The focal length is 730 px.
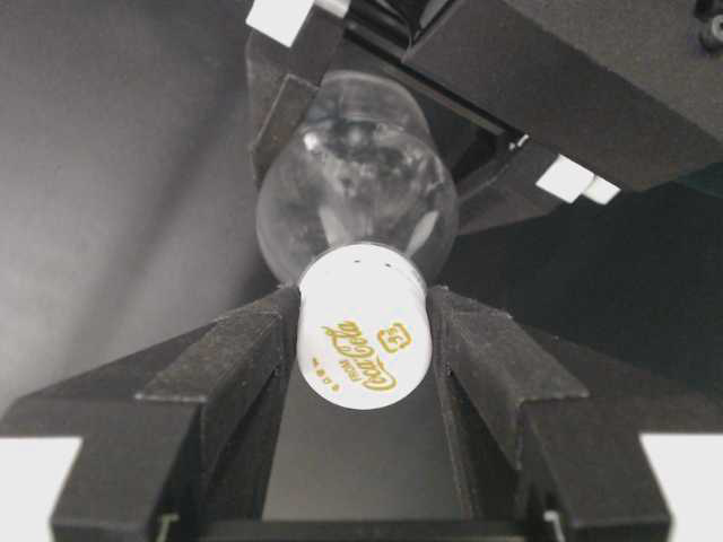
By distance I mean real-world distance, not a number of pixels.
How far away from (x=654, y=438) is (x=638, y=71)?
0.229ft

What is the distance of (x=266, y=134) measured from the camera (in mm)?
251

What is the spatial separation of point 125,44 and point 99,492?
274 millimetres

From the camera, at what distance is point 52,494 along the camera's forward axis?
0.078m

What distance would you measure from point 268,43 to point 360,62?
0.085 meters

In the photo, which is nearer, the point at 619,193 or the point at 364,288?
the point at 364,288

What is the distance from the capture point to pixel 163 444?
0.267 ft

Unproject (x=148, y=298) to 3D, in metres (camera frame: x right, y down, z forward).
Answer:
(-0.103, 0.008, 0.360)

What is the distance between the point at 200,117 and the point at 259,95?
0.324 feet

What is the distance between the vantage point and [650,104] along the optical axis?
0.126m

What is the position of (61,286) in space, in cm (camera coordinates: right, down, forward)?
(-14.4, 0.2, 35.6)

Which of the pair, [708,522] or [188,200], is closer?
[708,522]

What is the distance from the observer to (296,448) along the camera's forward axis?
400mm

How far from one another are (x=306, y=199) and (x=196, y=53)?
0.137 m

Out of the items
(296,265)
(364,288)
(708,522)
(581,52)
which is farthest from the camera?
(296,265)

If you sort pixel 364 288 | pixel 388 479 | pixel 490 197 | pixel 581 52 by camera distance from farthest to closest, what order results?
pixel 388 479
pixel 490 197
pixel 364 288
pixel 581 52

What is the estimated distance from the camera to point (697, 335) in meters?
0.383

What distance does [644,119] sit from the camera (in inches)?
5.13

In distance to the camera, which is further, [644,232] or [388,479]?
[388,479]

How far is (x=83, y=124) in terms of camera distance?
0.325m

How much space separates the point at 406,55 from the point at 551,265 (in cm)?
24.3

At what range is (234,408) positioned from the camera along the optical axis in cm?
10.9

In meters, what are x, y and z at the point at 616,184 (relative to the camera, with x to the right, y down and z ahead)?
(0.054, -0.020, 0.153)
